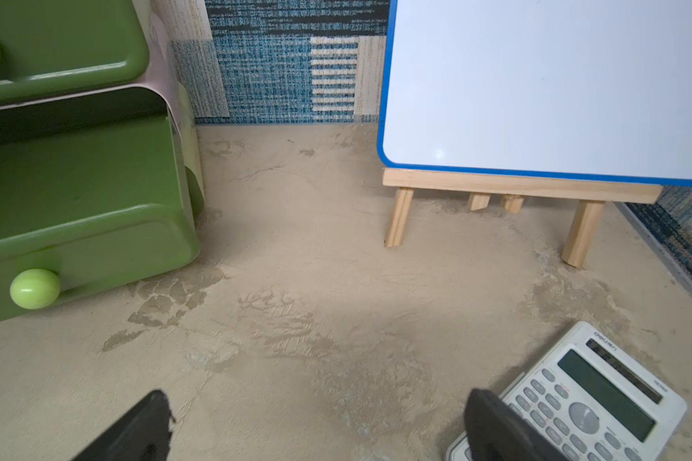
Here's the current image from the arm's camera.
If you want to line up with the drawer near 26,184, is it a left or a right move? Going by the photo, left.
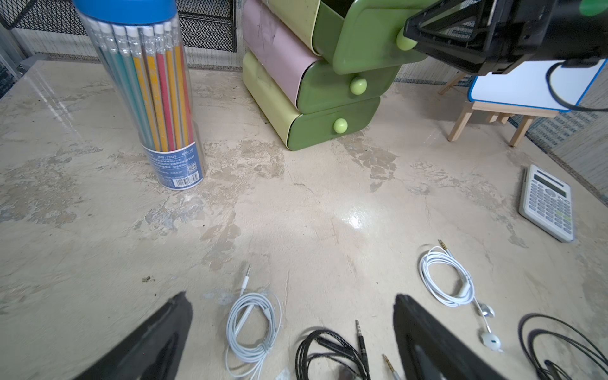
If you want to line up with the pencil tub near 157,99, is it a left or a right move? Going by the photo, left.
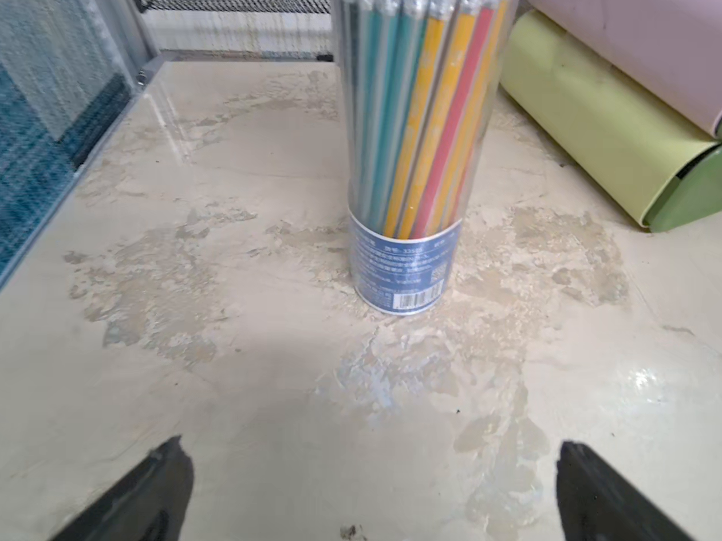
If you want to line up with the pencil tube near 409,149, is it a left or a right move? Going by the photo, right.
